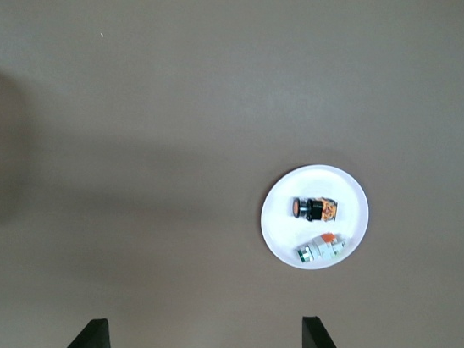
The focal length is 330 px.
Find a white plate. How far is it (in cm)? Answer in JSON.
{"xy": [286, 232], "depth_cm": 57.3}
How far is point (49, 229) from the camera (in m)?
0.570
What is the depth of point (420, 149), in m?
0.548
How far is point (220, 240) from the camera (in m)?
0.581
